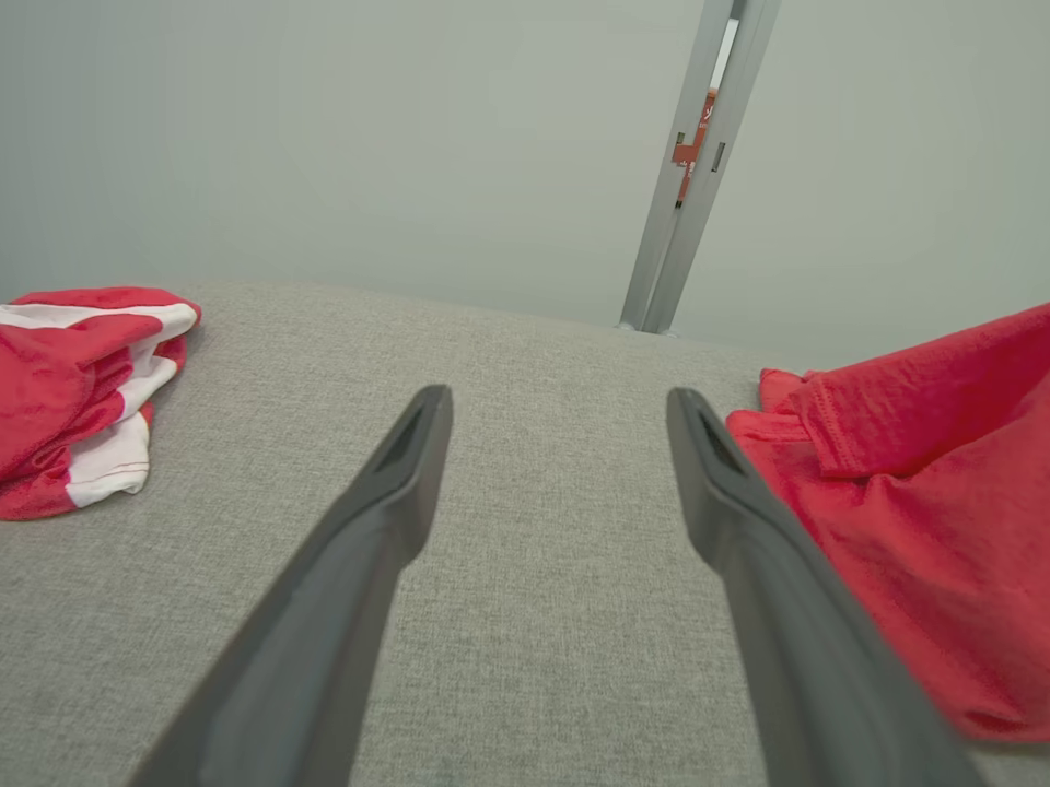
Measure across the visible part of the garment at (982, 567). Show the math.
Physical size ≈ 16.1 cm
Edges: (982, 326), (982, 737)
Apparent size = 737 - 326 = 411 px
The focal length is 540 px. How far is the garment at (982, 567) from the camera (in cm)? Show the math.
Depth = focal length × physical size / apparent size = 540 × 16.1 / 411 = 21.2 cm
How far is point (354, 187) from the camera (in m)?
0.667
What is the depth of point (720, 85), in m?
0.618
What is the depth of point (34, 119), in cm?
61.4
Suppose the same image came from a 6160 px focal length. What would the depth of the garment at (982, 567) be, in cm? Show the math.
Depth = focal length × physical size / apparent size = 6160 × 16.1 / 411 = 241.3 cm
